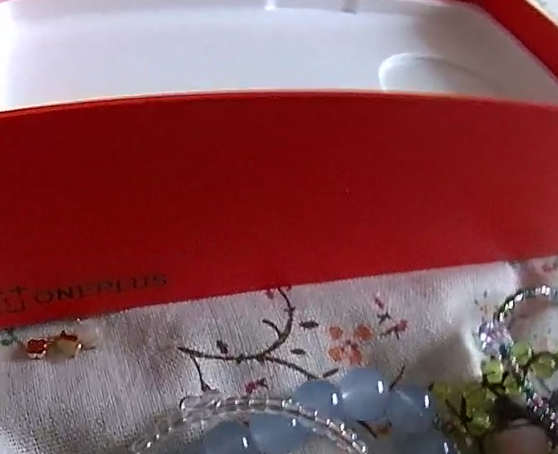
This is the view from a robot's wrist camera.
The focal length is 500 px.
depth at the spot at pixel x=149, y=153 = 10.6 centimeters
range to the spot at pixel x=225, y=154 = 11.2 centimeters
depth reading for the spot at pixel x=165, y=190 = 11.4 centimeters
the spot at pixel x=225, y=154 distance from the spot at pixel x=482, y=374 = 8.5 centimeters
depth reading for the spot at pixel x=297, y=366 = 13.3 centimeters
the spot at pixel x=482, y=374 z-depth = 14.1 centimeters
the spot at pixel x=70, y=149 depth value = 10.0 centimeters
